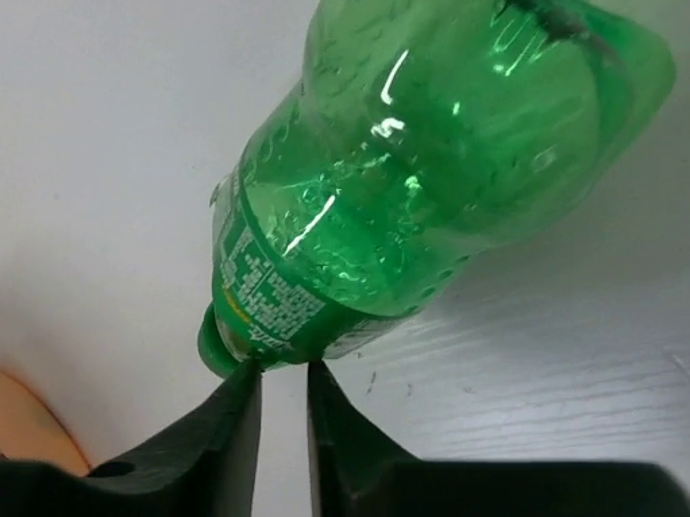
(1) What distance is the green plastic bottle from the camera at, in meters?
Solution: 0.088 m.
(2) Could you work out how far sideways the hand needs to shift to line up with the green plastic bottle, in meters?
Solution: Best guess: 0.030 m right.
